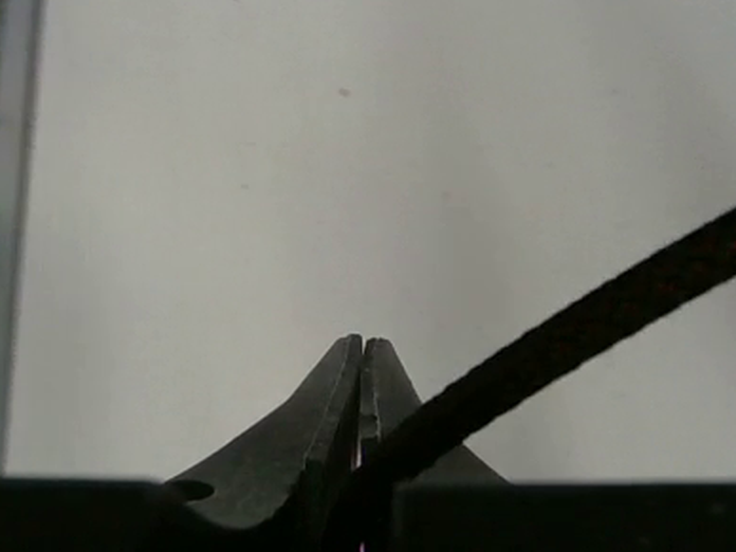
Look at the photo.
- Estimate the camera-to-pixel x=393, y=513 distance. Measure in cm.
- 3.4 cm
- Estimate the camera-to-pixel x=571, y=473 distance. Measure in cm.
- 42.2 cm
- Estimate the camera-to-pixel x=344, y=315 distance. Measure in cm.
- 44.3 cm
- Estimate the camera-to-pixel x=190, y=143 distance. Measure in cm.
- 47.9 cm
